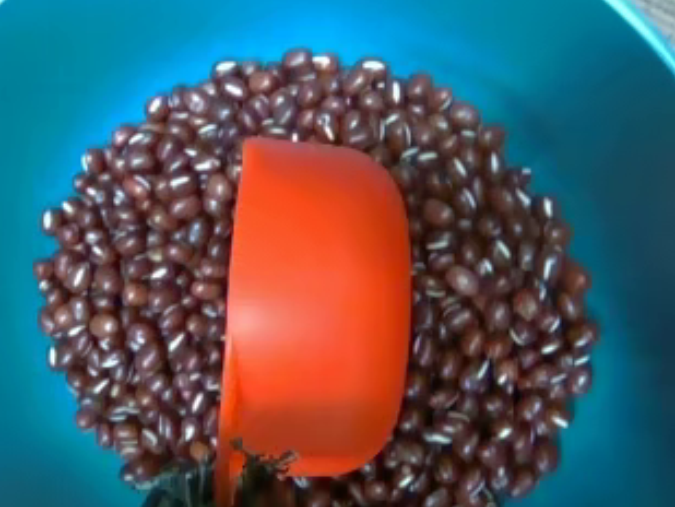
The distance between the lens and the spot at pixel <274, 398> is 11 cm.
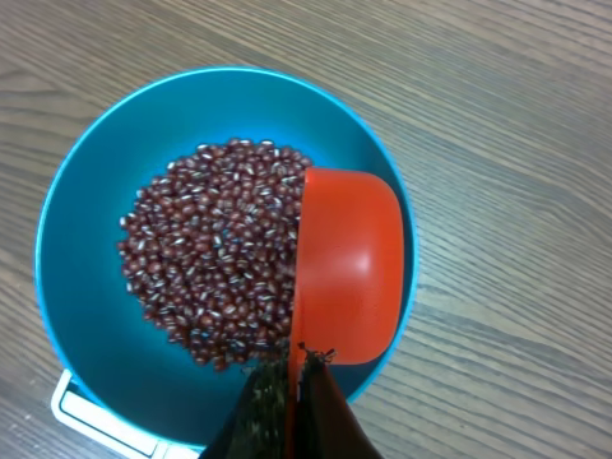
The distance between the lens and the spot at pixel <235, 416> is 7 cm.
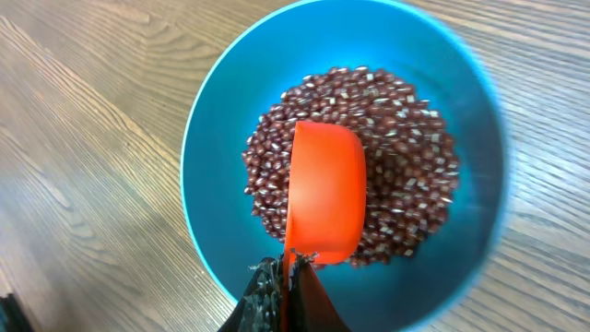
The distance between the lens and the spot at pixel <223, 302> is 28 cm.
